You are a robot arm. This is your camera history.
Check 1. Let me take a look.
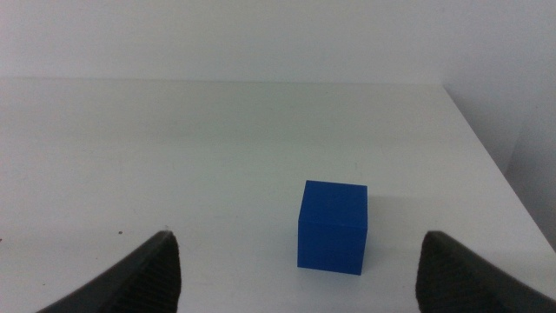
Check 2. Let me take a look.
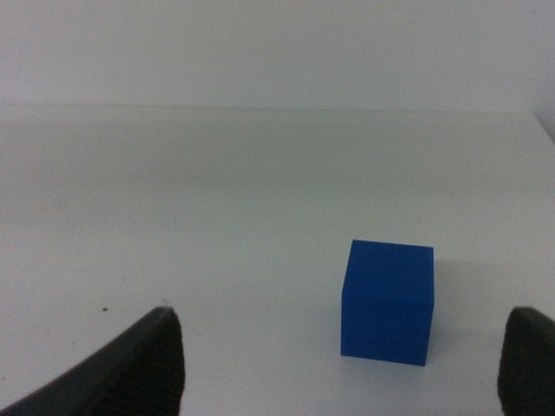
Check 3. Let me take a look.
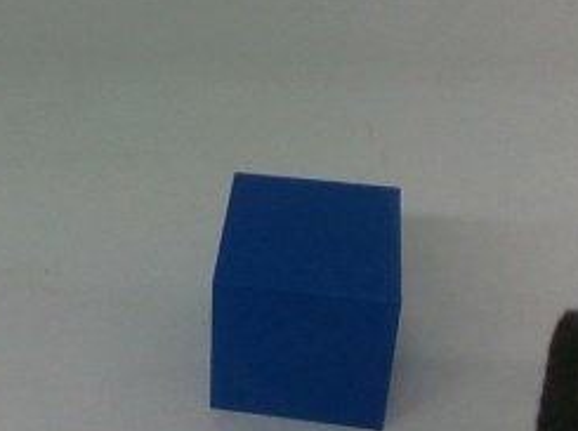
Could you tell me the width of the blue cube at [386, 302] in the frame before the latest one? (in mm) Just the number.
49

